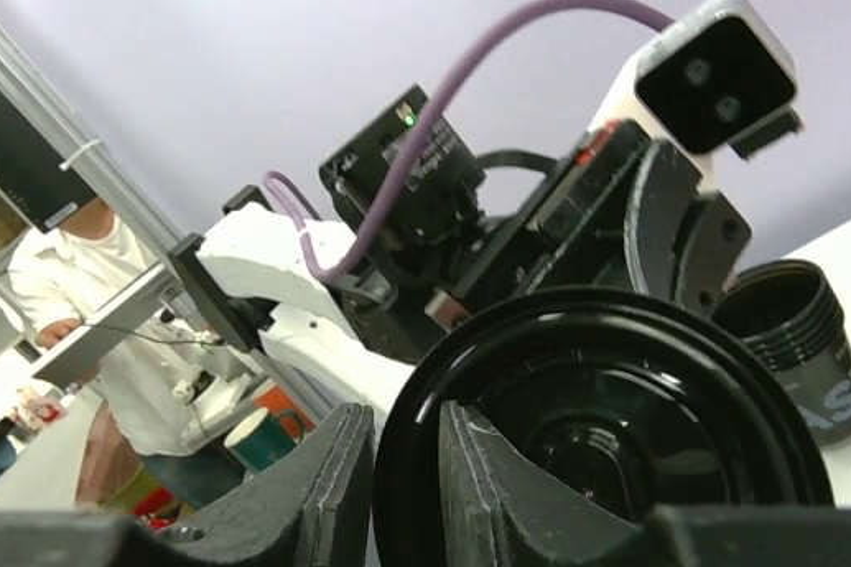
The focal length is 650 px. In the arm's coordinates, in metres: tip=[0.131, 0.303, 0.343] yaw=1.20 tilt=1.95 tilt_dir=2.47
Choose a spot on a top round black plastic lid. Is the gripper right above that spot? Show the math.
Top round black plastic lid: pixel (621, 391)
Where the gripper would land: (398, 399)
Error right in the image ≈ 0.042 m
Error up in the image ≈ -0.001 m
Image right, in the arm's axes = (cos(yaw), sin(yaw)) = (cos(1.20), sin(1.20)) = (0.362, 0.932)
Image up, in the arm's axes = (-sin(yaw), cos(yaw)) = (-0.932, 0.362)
Move = error right · image right + error up · image up = 0.042 · (0.362, 0.932) + (-0.001) · (-0.932, 0.362) = (0.016, 0.039) m
Target = tip + move = (0.131, 0.303) + (0.016, 0.039) = (0.147, 0.342) m
Length of the move = √(0.016² + 0.039²) = 0.042 m
Lined up (within 0.02 m)? 0.042 ≥ 0.02, so no
